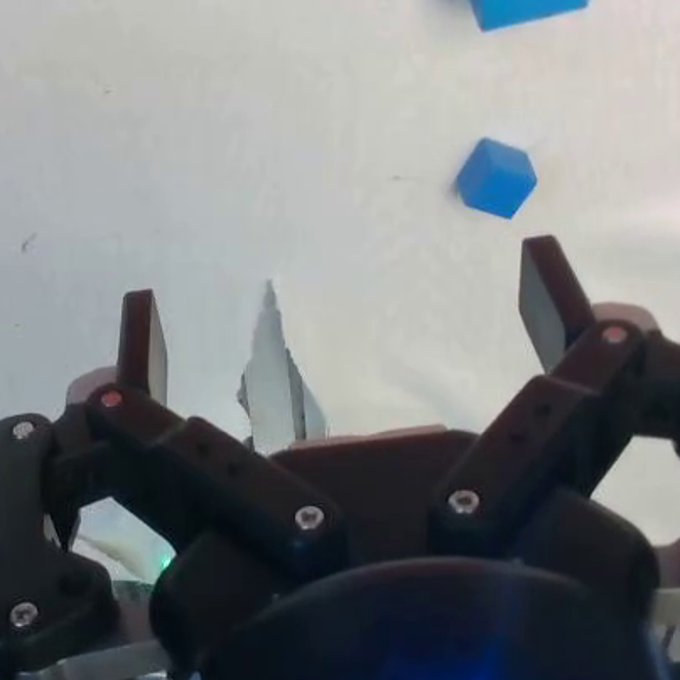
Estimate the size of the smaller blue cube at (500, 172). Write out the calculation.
Actual size ≈ 3.9 cm
Opposite edges: (479, 210), (515, 148)
Size in the image = √((515 - 479)² + (210 - 148)²) = 72 px
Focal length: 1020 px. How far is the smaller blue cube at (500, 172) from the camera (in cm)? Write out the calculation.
Distance = focal length × actual size / size in the image = 1020 × 3.9 / 72 = 55.2 cm
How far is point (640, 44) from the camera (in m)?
0.54
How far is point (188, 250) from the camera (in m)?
0.64
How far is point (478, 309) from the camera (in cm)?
67.1
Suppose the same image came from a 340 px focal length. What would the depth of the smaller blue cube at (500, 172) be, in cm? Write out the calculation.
Distance = focal length × actual size / size in the image = 340 × 3.9 / 72 = 18.4 cm
